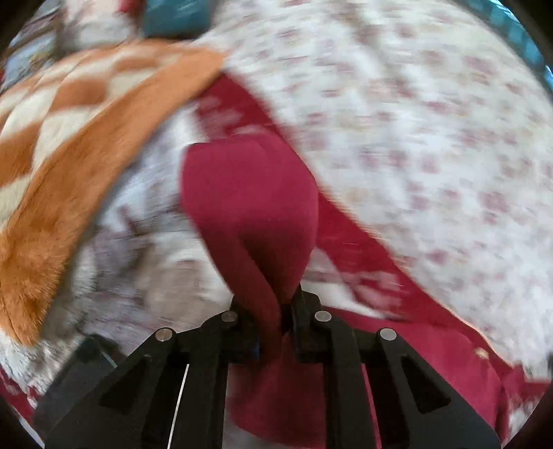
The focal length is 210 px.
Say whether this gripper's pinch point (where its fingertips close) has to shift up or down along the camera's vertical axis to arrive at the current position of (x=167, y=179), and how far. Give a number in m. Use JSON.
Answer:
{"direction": "up", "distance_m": 0.073}

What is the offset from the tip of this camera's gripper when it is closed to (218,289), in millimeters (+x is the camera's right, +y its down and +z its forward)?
(-42, 13, 23)

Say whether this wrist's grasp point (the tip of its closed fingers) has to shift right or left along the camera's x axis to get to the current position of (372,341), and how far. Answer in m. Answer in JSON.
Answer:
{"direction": "right", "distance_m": 0.037}

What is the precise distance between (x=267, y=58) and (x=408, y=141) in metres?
0.28

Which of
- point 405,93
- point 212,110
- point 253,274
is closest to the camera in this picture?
point 253,274

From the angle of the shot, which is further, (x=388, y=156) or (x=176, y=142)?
(x=388, y=156)

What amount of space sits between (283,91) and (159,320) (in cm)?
34.9

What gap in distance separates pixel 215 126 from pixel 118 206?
0.12m

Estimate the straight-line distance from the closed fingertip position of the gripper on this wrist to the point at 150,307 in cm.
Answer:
9.5

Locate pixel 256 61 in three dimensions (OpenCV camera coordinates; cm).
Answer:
(-3.2, -30.8, 31.0)

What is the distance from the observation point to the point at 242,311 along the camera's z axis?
0.278 ft

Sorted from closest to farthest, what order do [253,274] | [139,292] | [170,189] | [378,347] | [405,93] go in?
[378,347]
[253,274]
[139,292]
[170,189]
[405,93]

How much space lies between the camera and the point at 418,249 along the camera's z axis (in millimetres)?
282

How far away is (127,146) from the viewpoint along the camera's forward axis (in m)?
0.12

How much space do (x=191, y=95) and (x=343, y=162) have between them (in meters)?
0.23

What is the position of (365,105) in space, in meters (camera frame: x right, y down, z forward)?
(0.138, -0.182, 0.263)

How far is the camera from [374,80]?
0.836 feet

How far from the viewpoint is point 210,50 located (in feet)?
0.67

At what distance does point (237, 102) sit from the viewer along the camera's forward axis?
0.20m

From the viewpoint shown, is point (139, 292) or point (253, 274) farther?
point (139, 292)

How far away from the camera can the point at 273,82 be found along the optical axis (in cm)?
30.0

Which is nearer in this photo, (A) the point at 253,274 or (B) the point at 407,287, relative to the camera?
(A) the point at 253,274

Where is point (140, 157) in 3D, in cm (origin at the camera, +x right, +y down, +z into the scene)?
(-10.2, -5.3, 13.4)

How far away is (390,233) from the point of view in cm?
28.4

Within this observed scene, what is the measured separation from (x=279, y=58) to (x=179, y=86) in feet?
0.77

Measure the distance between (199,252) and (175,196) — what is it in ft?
0.17

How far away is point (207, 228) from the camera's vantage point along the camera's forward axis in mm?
89
